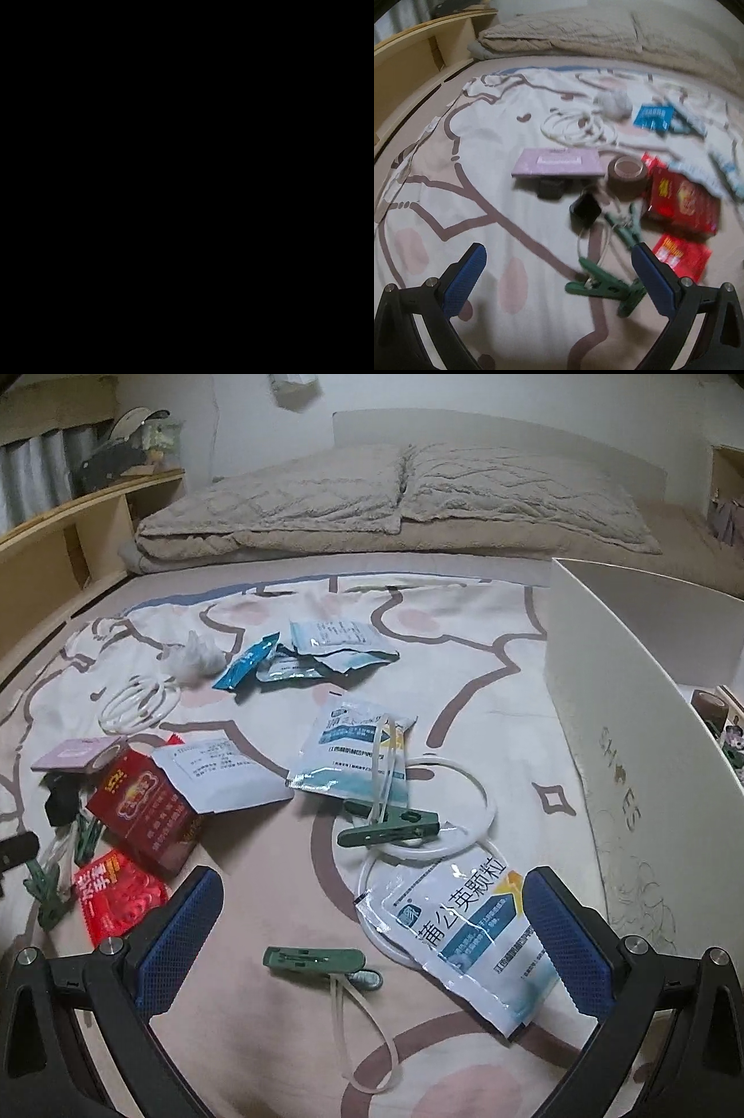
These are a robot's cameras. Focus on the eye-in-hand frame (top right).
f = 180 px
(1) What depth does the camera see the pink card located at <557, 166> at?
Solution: 0.180m.
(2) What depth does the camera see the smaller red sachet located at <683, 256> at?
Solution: 0.125m.
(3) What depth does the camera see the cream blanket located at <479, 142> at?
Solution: 0.239m.
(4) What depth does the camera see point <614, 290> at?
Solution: 0.117m.
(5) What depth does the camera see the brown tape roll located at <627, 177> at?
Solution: 0.159m.
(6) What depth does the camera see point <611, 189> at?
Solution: 0.180m.
